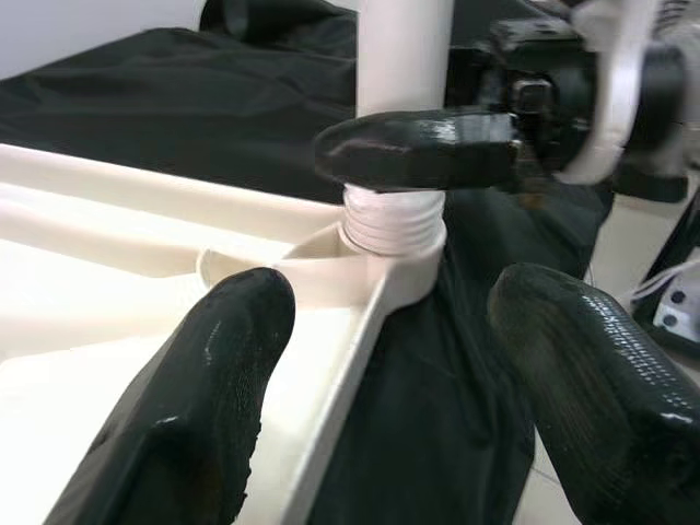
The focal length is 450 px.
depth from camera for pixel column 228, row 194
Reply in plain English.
It's roughly 0.239 m from the lens.
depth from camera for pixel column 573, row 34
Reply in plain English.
It's roughly 0.147 m from the lens.
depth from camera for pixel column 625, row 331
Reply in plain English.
It's roughly 0.066 m from the lens.
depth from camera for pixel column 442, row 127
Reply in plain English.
It's roughly 0.139 m from the lens.
